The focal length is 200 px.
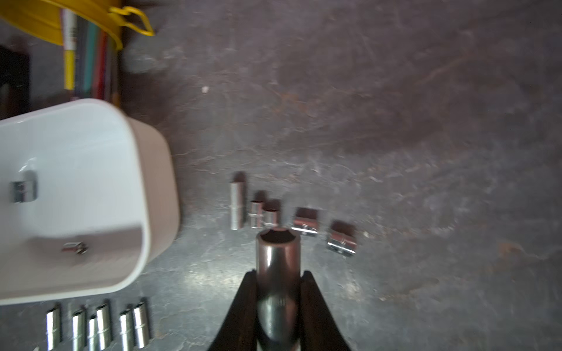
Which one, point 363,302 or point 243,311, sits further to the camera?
point 363,302

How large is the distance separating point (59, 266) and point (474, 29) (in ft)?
1.75

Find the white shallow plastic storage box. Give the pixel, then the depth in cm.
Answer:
(158, 187), 19.6 cm

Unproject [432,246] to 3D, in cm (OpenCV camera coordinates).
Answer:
(15.7, 6.9, 19.9)

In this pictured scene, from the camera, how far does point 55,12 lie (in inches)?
8.76

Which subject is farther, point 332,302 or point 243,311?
point 332,302

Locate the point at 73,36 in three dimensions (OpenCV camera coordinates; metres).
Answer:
(-0.226, -0.141, 0.218)

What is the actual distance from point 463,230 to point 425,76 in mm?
148

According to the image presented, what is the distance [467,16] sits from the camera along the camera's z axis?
0.19 metres

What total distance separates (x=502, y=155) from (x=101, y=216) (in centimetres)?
45.0

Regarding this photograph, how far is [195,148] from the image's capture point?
232 millimetres

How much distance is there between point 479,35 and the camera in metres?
0.19

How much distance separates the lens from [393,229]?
0.20 metres

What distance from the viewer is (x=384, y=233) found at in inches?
8.10

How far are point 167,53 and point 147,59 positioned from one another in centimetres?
2.7

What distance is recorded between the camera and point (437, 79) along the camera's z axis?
198mm

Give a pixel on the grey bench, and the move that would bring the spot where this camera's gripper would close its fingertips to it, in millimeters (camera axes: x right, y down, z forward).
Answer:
[426, 152], offset (150, -70, 104)

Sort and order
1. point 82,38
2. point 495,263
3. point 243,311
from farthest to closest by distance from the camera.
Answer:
point 82,38, point 495,263, point 243,311

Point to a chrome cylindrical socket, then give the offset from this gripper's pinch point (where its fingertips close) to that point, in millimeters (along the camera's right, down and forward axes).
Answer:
[277,255], offset (-1, -20, -17)

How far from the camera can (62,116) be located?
19.3 centimetres
